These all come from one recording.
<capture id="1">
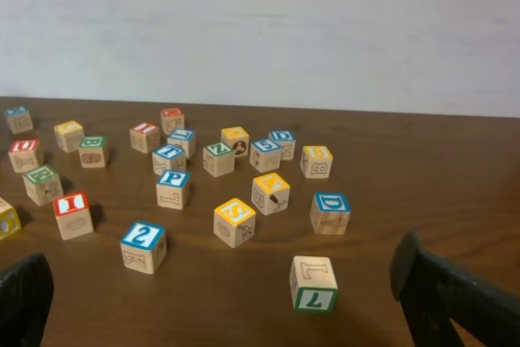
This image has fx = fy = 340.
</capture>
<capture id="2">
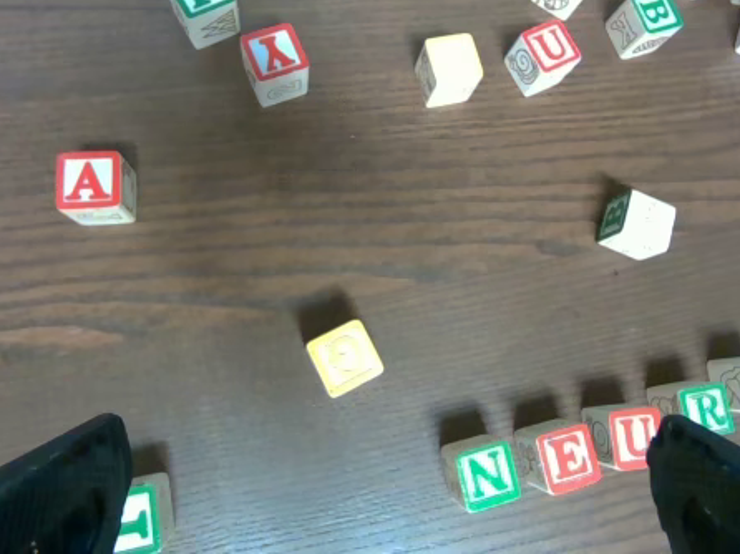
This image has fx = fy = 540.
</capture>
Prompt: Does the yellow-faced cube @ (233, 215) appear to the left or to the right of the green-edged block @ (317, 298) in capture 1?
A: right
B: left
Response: B

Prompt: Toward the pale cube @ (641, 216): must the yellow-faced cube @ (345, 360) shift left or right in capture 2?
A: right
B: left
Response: A

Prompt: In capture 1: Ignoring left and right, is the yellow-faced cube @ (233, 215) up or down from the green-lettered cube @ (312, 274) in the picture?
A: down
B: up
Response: B

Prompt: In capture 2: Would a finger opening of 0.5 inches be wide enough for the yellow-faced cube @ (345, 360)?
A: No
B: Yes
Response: A

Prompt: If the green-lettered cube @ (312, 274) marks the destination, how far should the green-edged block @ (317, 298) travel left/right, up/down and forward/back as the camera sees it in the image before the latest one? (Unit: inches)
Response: Left 0.2 inches, up 0.7 inches, forward 0.0 inches.

